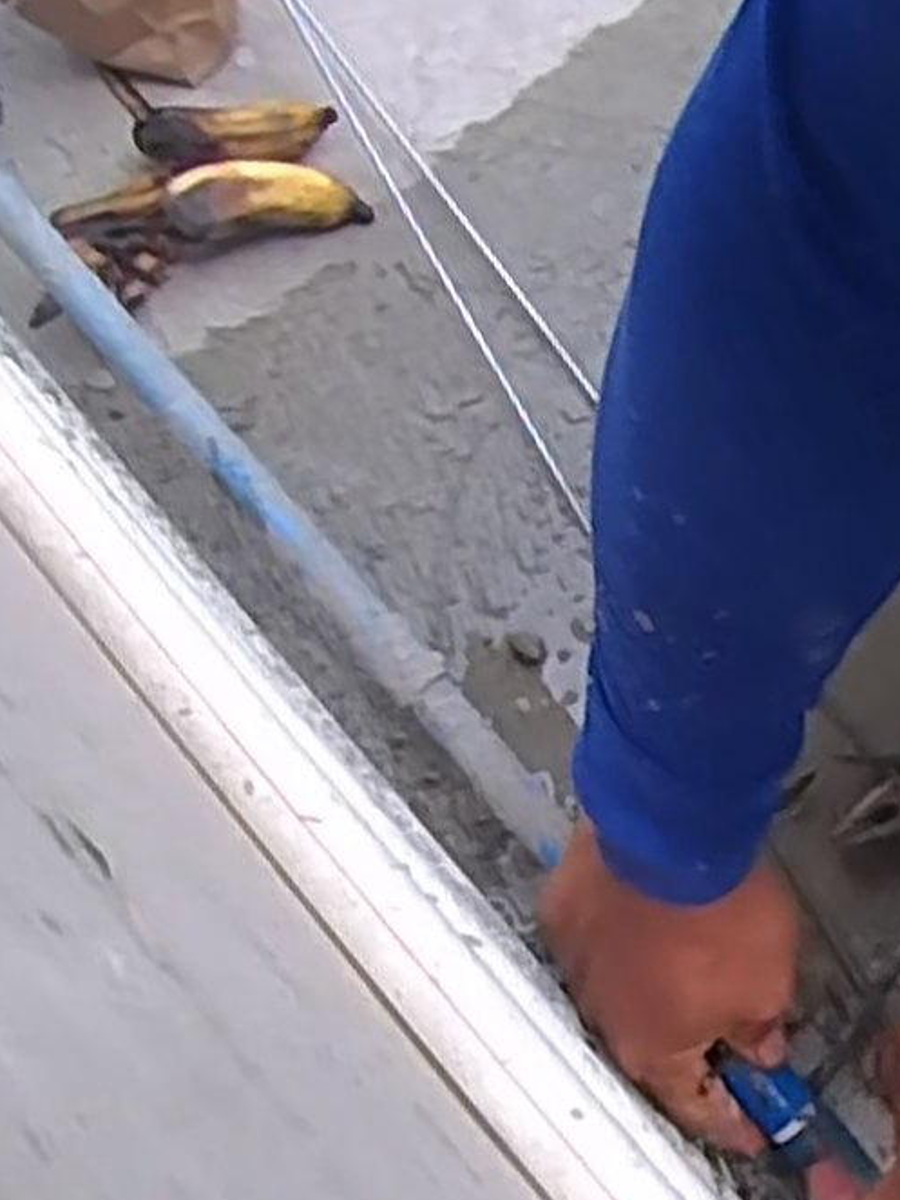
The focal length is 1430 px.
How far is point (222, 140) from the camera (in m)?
0.73
